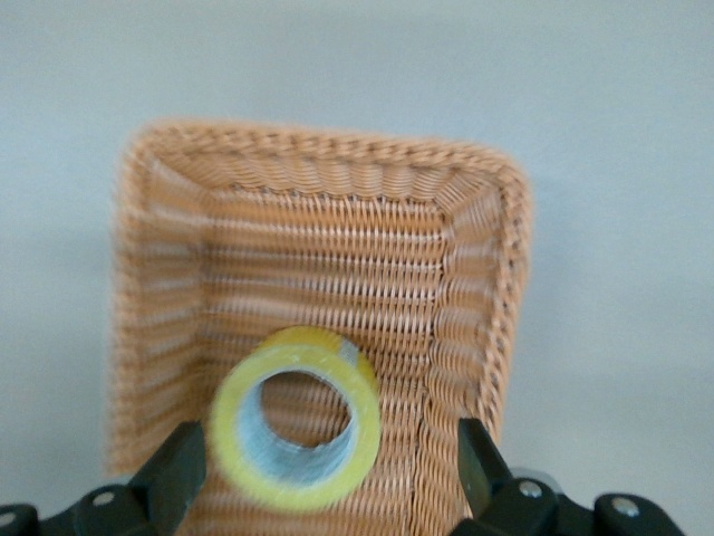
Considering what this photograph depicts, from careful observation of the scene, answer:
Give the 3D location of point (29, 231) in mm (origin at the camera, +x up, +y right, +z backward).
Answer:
(29, -247, -320)

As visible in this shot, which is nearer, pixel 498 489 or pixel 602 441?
pixel 498 489

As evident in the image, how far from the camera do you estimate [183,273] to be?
0.300 m

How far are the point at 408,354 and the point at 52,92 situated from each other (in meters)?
0.321

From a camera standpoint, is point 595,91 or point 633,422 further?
point 633,422

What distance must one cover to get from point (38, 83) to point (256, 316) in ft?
0.752

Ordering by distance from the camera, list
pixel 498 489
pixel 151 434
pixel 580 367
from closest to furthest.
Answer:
1. pixel 498 489
2. pixel 151 434
3. pixel 580 367

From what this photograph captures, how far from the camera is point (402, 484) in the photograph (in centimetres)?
33.0

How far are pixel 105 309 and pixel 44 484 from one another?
152mm

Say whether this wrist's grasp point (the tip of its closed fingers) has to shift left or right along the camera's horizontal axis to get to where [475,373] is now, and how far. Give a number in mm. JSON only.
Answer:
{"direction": "right", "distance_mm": 84}

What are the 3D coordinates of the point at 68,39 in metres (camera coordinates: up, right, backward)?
(0.164, -0.207, -0.304)

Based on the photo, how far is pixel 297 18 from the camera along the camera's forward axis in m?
0.299

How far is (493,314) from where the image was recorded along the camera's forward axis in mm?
260

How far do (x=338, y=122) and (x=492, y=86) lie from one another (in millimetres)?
111

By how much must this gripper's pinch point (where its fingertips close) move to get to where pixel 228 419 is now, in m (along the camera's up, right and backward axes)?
(-0.035, -0.073, -0.110)

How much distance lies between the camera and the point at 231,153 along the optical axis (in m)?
0.266

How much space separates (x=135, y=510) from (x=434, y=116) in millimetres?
282

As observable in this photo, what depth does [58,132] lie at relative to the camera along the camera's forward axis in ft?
1.022

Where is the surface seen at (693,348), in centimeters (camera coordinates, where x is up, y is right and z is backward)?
(-5.9, 24.7, -31.6)

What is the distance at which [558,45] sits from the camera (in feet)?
0.973

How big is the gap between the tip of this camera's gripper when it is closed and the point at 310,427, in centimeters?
17.7

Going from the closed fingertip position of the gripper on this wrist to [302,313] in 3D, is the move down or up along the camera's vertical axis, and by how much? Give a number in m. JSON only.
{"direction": "up", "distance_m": 0.028}

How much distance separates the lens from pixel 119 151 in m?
0.312

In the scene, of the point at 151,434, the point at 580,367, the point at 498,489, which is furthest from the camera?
the point at 580,367

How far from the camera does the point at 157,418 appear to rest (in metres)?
0.296

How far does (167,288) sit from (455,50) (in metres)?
0.257

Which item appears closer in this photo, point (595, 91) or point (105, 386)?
point (595, 91)
